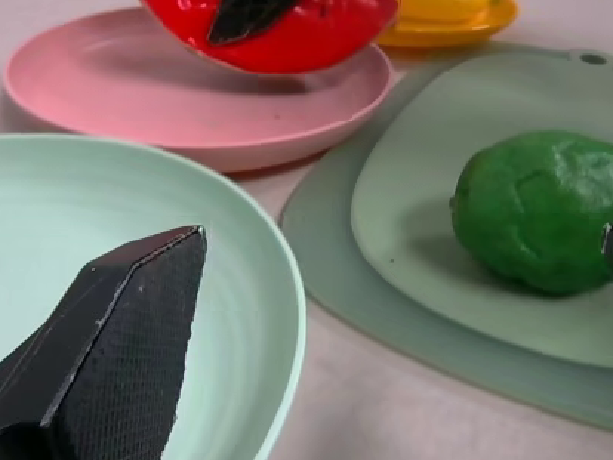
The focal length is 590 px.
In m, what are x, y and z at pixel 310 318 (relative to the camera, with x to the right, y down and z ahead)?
(0.002, 0.028, 0.191)

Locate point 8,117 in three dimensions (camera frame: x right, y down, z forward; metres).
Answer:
(-0.145, -0.055, 0.292)

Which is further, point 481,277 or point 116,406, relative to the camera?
point 481,277

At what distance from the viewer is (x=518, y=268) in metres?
0.184

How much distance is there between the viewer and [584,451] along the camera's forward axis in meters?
0.154

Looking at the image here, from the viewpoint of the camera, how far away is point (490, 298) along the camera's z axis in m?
0.196

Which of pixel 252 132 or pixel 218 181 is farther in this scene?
pixel 252 132

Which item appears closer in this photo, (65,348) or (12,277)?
(65,348)

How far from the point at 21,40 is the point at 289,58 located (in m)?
0.188

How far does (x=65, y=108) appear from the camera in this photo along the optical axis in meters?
0.286

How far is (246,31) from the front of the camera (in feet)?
0.968

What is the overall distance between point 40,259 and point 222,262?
0.062m

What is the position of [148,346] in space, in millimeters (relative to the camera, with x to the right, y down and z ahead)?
(-20, 15, 79)

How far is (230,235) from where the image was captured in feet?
0.651

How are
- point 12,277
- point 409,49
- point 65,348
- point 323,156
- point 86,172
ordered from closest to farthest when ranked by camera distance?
point 65,348 → point 12,277 → point 86,172 → point 323,156 → point 409,49

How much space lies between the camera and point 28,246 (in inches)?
8.23

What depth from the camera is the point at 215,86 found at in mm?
322

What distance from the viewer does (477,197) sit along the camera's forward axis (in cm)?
18.4

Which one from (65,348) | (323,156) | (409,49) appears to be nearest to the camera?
(65,348)

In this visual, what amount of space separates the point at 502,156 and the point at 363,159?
0.301 ft

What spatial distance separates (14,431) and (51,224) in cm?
17.2

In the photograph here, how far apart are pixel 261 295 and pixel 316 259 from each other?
37 mm

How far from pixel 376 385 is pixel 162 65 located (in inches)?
9.43
